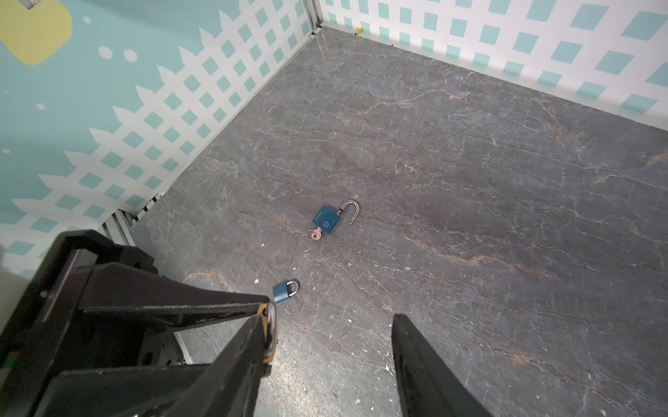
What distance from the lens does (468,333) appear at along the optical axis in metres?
0.302

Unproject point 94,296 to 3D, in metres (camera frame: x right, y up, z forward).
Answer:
(-0.102, -0.040, 0.102)

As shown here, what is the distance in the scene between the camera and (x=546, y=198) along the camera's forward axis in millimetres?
338

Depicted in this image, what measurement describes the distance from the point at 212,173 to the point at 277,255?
265 mm

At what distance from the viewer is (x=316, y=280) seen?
15.03 inches

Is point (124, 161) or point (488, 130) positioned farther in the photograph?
point (124, 161)

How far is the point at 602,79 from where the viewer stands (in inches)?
14.75

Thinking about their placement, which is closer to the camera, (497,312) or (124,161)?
(497,312)

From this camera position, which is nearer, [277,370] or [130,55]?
[277,370]

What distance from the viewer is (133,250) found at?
0.148 m

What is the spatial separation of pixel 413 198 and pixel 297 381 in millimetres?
313

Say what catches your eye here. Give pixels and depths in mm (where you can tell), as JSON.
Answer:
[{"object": "smaller blue padlock", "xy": [284, 291], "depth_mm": 379}, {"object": "grey floor", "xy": [470, 162], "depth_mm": 390}, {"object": "shackle", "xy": [270, 325]}]

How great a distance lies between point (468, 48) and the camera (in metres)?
0.480

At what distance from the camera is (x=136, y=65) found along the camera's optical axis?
1.568ft

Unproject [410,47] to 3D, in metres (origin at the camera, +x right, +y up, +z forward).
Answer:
(0.195, 0.337, 0.552)

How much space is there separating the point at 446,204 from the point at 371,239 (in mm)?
131

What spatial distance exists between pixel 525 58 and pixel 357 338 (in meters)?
0.539

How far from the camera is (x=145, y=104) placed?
520 mm
